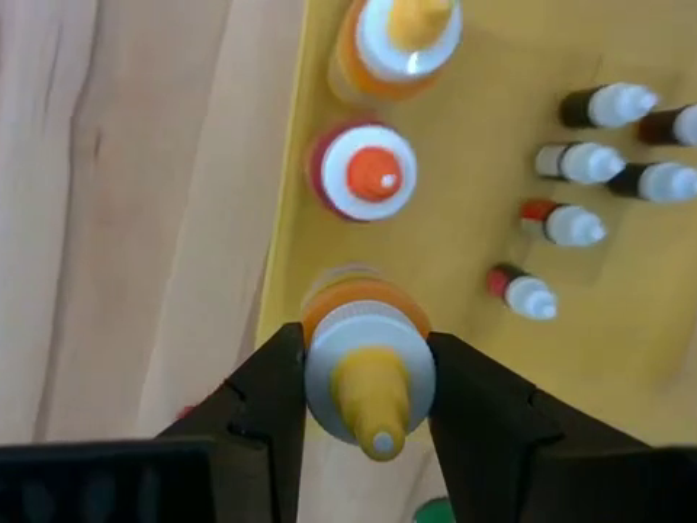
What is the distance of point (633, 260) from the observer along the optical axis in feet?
0.852

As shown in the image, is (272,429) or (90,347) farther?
(90,347)

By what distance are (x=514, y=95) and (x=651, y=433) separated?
0.219 m

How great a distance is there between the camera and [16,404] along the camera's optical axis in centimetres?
23.7

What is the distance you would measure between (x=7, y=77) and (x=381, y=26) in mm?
179

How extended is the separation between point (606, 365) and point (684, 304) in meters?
0.054

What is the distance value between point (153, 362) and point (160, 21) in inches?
6.49

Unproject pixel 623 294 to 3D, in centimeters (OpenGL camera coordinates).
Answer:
(15.1, -1.8, -26.4)

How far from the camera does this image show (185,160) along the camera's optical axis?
22.0cm

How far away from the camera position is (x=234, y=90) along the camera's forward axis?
0.215 meters

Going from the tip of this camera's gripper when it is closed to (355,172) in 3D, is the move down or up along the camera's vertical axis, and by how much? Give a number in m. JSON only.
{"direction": "up", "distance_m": 0.045}

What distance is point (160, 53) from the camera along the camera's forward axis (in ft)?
0.680

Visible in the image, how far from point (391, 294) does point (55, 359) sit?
0.210 metres

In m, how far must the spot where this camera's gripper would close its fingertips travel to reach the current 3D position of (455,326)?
0.156

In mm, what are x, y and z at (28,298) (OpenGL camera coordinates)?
(-160, -18, -226)

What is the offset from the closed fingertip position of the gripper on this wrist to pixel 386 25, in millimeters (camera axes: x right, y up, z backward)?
(5, 83, -15)

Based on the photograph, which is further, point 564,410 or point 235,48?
point 235,48

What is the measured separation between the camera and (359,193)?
13.2cm

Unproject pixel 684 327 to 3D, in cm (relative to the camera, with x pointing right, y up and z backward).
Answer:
(19.1, -3.8, -27.4)

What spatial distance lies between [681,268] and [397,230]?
16.2 centimetres

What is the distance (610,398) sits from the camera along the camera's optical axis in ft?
0.917

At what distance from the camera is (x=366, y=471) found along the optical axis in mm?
272

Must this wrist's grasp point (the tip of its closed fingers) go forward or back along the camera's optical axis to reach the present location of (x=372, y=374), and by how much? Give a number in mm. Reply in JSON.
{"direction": "back", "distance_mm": 26}

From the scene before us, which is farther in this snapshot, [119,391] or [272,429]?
[119,391]

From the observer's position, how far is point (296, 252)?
9.30 inches
